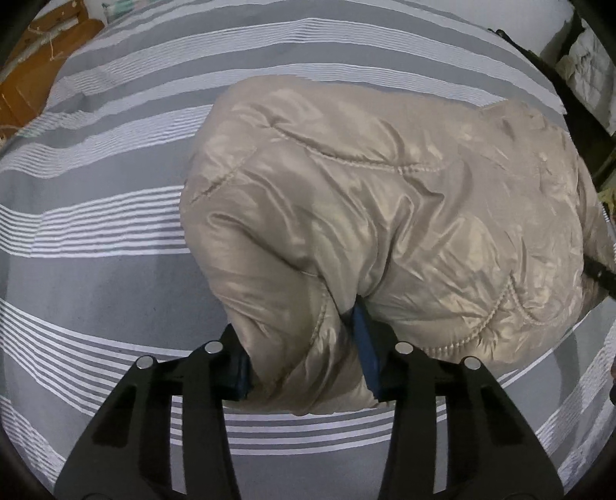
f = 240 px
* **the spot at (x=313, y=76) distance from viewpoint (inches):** 11.6
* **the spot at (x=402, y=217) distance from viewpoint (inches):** 4.4
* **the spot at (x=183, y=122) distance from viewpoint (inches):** 8.9
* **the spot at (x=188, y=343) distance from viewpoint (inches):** 4.8
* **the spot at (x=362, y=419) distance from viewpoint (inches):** 4.3
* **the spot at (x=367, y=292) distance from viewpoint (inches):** 4.5
